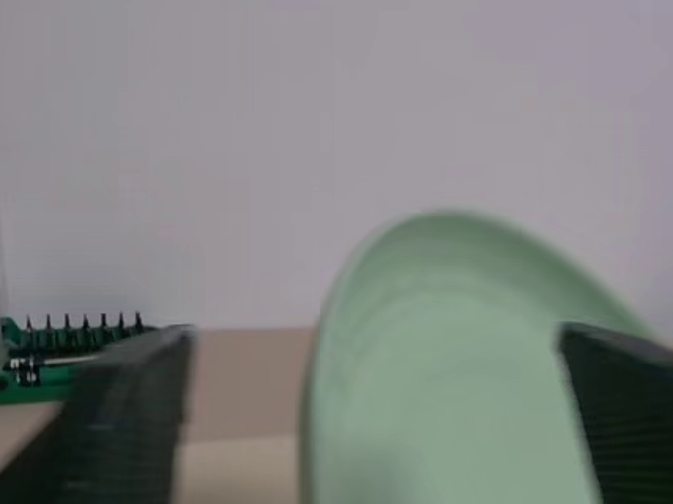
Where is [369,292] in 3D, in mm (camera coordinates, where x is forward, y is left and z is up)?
(164, -9, -11)

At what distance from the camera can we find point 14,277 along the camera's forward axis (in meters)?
0.569

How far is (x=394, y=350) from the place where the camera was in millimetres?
168

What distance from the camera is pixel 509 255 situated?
0.685ft

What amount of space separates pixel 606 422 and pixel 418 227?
0.102m

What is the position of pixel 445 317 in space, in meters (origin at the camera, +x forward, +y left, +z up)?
(0.187, -0.032, -0.020)

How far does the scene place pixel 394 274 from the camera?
17.7 centimetres

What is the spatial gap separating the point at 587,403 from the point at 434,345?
0.288 ft

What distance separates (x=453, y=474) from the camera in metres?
0.167

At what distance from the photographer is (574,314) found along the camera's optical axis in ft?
0.743

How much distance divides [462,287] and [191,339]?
0.114 meters

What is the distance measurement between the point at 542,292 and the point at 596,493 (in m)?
0.137

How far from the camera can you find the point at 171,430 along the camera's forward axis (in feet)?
0.286

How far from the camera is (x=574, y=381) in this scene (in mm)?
97

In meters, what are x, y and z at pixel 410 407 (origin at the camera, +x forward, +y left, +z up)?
(0.169, -0.020, -0.043)

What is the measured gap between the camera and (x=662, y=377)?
76 millimetres

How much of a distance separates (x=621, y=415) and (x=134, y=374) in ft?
0.212
